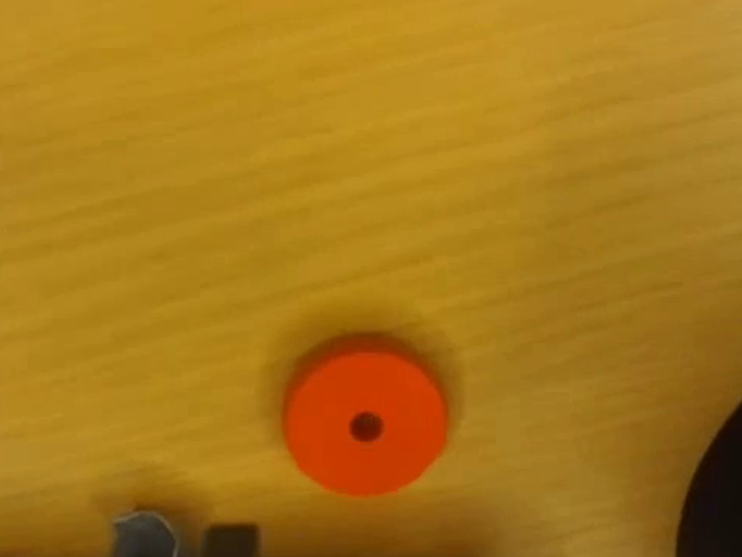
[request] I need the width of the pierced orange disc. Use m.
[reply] 0.036 m
